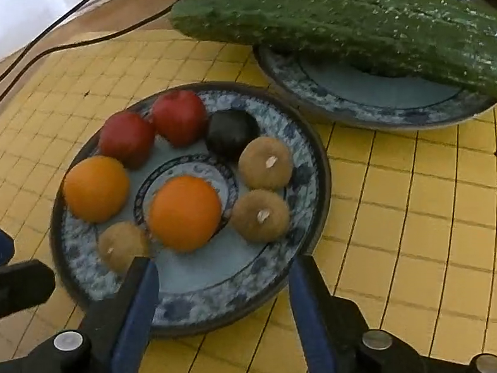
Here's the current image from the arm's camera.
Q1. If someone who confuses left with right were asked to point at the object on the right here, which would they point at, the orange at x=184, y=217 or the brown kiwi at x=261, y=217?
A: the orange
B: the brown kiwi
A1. A

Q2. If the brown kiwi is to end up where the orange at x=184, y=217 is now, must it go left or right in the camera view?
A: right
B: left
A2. B

